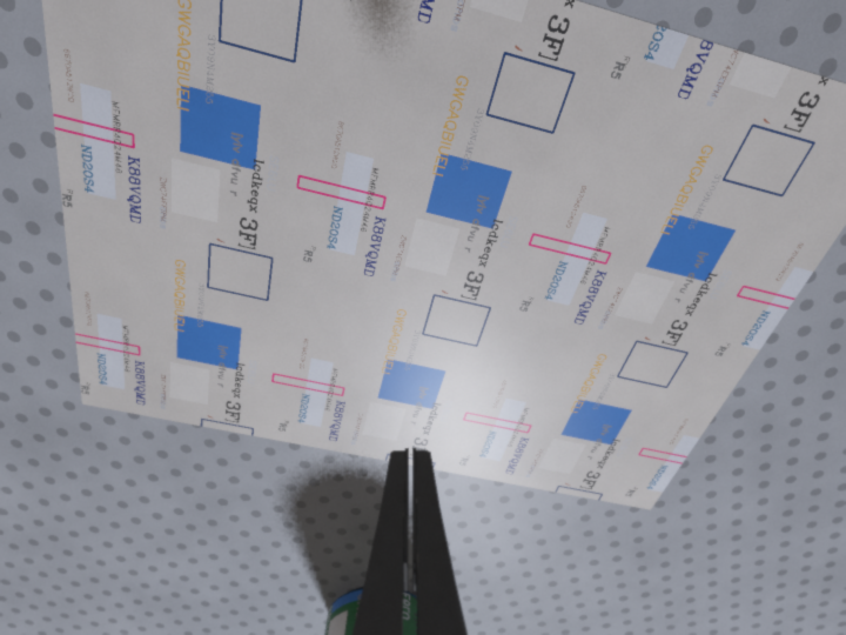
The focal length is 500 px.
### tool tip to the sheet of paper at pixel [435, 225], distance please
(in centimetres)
I'd put it at 10.4 centimeters.

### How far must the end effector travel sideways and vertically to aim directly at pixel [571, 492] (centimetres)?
It needs 8.4 centimeters right and 12.5 centimeters down.

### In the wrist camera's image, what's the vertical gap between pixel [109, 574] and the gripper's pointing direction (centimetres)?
19.7 centimeters down relative to the gripper axis.

